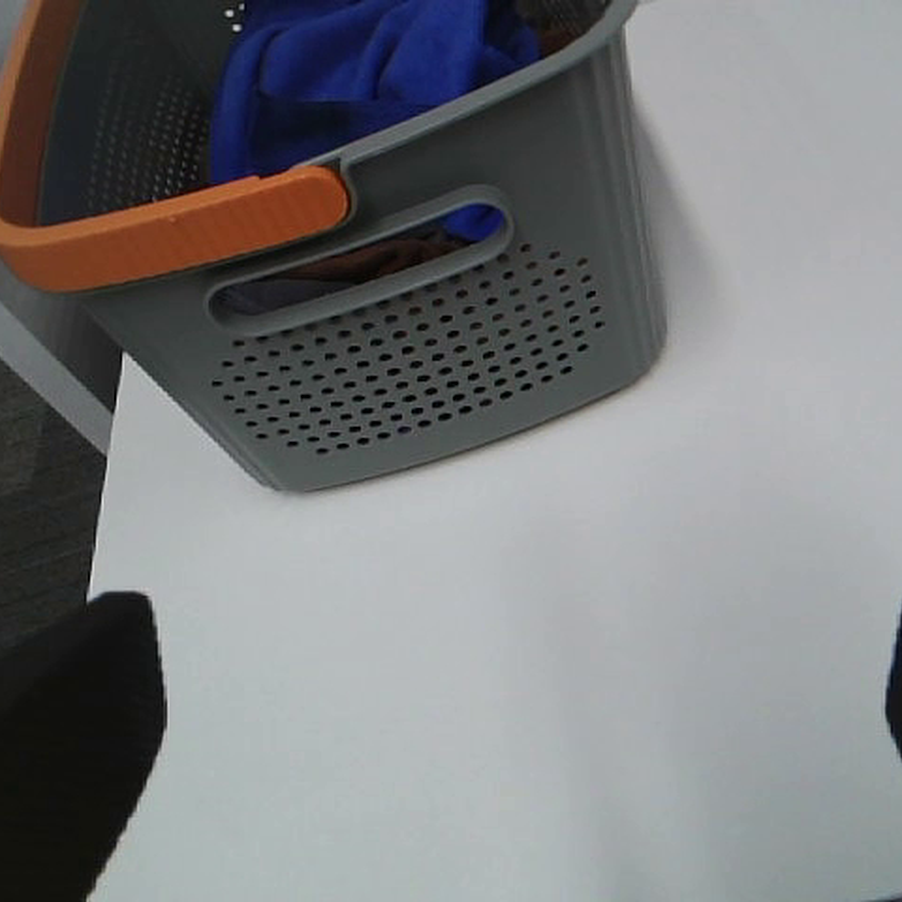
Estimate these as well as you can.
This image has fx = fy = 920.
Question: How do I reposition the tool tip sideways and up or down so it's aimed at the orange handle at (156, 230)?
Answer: Left by 12.3 centimeters / up by 1.7 centimeters

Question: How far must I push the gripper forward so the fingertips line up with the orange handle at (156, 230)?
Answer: 22.0 centimeters

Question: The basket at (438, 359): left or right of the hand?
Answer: Left

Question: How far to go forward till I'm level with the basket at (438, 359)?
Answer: 28.6 centimeters

